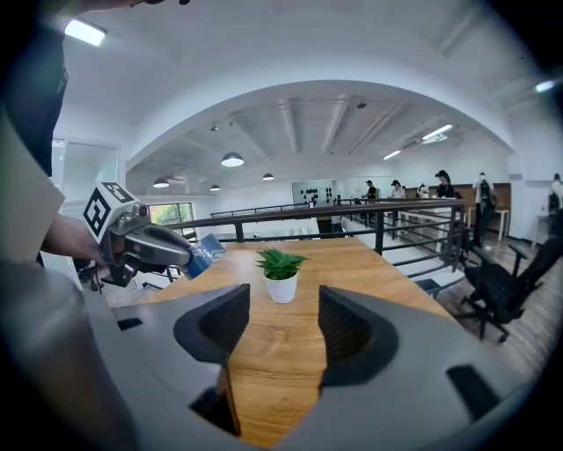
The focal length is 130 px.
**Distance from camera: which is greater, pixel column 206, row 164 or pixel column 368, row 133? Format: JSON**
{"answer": "pixel column 206, row 164"}

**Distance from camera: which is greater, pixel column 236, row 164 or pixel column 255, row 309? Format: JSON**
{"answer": "pixel column 236, row 164"}

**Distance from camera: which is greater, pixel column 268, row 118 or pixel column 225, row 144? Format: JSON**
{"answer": "pixel column 225, row 144"}

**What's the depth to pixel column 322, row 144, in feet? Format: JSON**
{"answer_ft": 17.3}

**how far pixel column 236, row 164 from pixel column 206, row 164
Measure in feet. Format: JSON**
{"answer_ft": 11.6}

